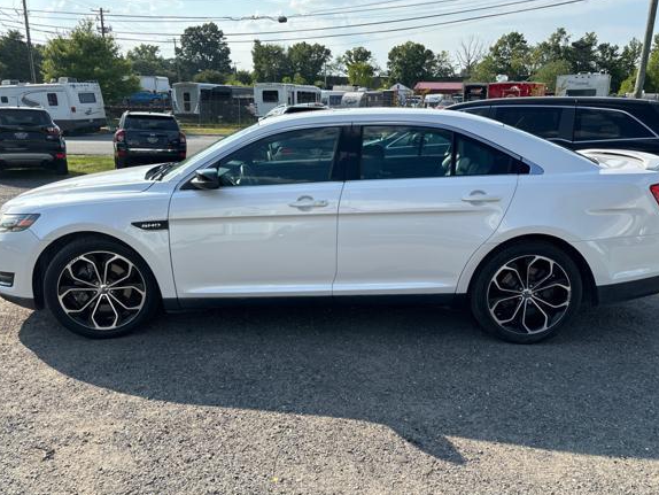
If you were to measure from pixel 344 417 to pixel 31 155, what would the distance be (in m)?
12.8

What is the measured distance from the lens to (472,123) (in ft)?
13.6

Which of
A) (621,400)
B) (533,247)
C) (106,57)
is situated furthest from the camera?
(106,57)

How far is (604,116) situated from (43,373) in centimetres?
709

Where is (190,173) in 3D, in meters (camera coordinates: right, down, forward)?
(-1.00, -0.53, 4.05)

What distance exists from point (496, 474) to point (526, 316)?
1.69m

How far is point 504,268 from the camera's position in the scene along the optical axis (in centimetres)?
408

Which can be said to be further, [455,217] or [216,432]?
[455,217]

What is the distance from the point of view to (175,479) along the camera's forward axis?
2702 millimetres

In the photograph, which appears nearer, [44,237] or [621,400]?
[621,400]

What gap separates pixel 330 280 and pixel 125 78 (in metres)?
43.2

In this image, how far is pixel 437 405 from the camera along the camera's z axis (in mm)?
3343

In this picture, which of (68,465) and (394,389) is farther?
(394,389)

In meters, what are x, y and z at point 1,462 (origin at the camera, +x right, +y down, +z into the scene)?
(-1.65, 1.08, 2.84)

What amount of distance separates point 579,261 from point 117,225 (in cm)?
333

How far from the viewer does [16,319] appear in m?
4.66

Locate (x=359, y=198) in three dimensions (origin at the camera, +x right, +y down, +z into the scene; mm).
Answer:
(213, -344, 3936)

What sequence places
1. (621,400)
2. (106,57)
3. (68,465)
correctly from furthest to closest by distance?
(106,57), (621,400), (68,465)

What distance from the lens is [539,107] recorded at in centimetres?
764

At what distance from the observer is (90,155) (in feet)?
63.0

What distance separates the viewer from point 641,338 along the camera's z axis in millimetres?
4330

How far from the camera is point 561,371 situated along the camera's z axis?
3772 mm

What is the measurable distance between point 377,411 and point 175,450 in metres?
1.14
